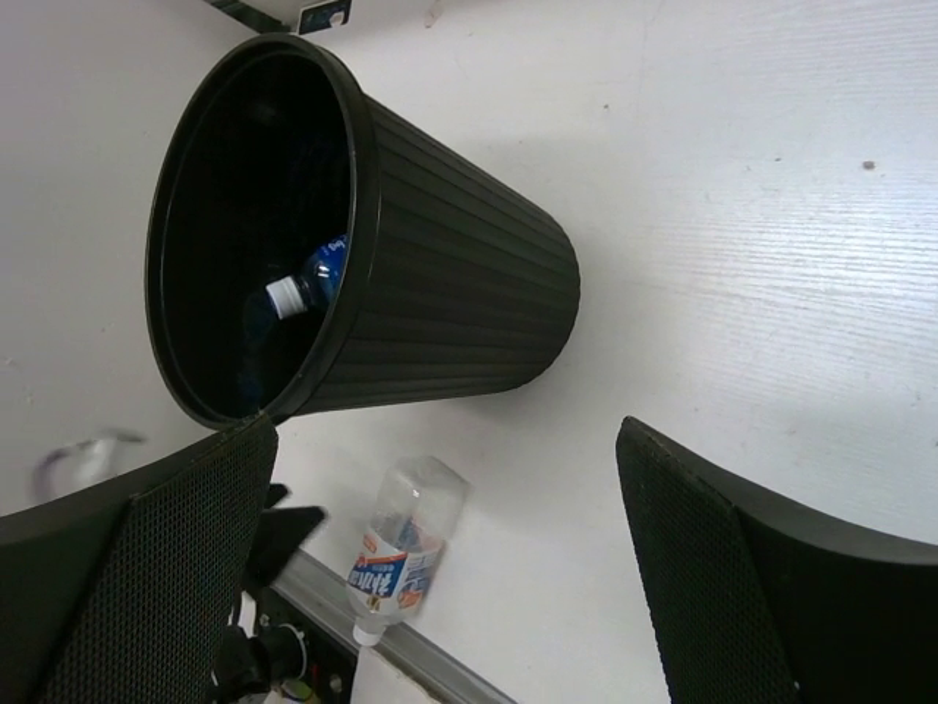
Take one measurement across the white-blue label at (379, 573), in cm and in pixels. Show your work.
Real span ≈ 7.7 cm
Edge pixels: (353, 567), (429, 585)
Apparent span = sqrt((429 - 353)^2 + (585 - 567)^2) = 78 px
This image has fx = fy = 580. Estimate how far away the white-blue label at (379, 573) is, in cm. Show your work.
Depth = focal length * real span / apparent span = 580 * 7.7 / 78 = 57.3 cm
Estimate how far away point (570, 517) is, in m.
0.488
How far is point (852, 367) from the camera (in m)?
0.367
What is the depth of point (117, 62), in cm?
71.4
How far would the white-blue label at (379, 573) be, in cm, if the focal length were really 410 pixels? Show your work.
Depth = focal length * real span / apparent span = 410 * 7.7 / 78 = 40.5 cm
